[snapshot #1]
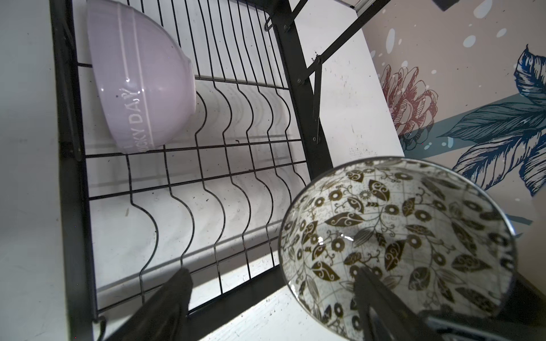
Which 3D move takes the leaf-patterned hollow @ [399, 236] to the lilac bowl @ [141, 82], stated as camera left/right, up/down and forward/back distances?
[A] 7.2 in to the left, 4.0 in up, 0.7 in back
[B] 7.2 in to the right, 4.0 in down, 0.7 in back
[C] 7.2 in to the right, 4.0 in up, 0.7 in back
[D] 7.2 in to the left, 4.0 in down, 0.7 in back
A
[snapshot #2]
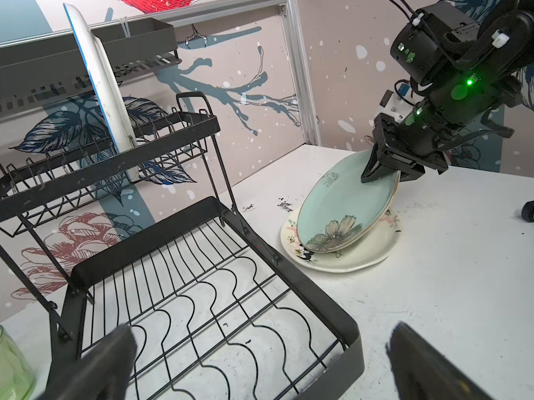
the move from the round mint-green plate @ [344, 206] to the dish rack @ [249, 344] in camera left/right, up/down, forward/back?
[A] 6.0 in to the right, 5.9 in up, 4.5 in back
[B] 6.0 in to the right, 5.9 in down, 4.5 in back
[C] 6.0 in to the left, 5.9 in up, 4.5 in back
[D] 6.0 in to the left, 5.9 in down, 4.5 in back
D
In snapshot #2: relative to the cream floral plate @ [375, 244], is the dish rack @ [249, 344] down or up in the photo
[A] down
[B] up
A
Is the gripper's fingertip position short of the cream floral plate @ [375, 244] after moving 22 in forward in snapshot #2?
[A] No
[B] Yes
A
